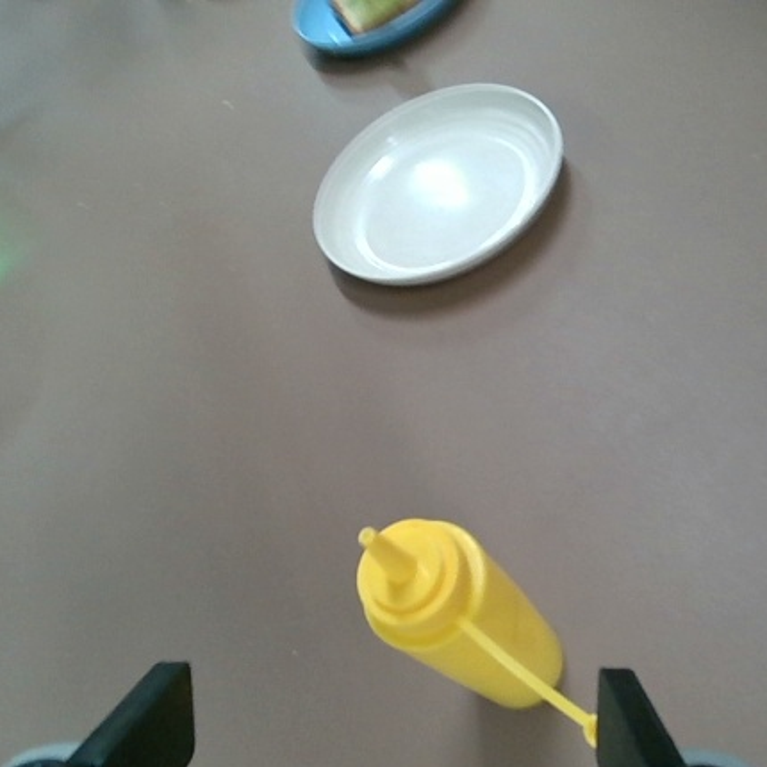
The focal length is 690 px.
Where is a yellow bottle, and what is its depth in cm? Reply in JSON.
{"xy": [439, 602], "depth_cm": 22.4}
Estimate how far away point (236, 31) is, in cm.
80.5
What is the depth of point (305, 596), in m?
0.416
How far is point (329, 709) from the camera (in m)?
0.377
